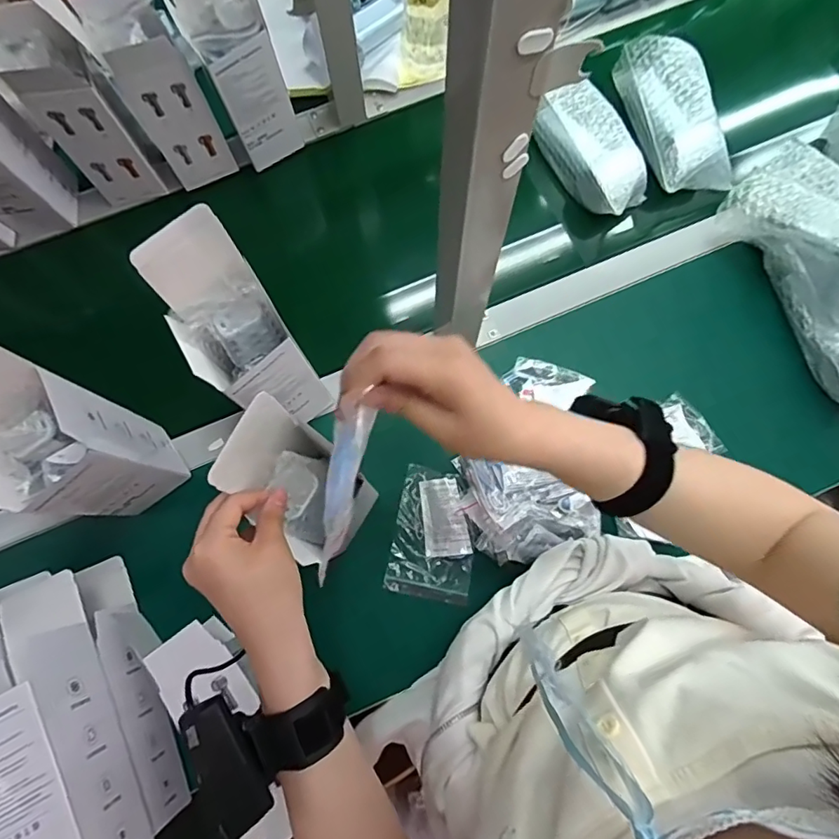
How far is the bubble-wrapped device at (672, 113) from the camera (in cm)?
63.5
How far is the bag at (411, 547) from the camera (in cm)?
54.5
